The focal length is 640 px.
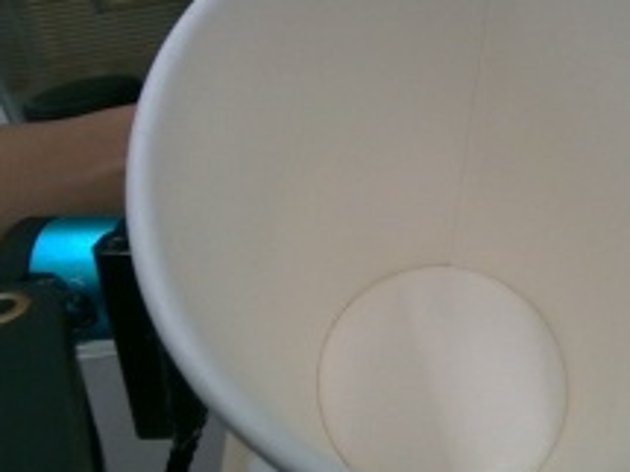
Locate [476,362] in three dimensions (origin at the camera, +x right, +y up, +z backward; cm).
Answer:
(3.0, -2.3, -11.5)

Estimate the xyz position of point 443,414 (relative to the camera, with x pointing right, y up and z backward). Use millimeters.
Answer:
(23, -32, -112)

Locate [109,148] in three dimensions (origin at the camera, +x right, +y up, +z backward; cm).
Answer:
(-11.7, 5.1, -38.8)

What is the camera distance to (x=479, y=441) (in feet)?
0.355

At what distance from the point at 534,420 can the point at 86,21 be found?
2.594m

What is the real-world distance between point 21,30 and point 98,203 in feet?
7.614

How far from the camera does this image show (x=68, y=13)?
2.395m

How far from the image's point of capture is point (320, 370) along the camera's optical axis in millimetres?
117

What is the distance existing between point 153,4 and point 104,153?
2.227 metres

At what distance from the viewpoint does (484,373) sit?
11.4cm

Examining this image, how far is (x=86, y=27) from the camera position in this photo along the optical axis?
7.970 feet

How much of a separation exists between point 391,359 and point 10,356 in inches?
2.69

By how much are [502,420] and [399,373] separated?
0.065ft

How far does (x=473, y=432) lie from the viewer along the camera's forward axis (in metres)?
0.109

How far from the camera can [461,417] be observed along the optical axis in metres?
0.111

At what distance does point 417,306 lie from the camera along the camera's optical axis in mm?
121

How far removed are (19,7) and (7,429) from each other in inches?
104.08

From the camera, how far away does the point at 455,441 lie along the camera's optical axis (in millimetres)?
109
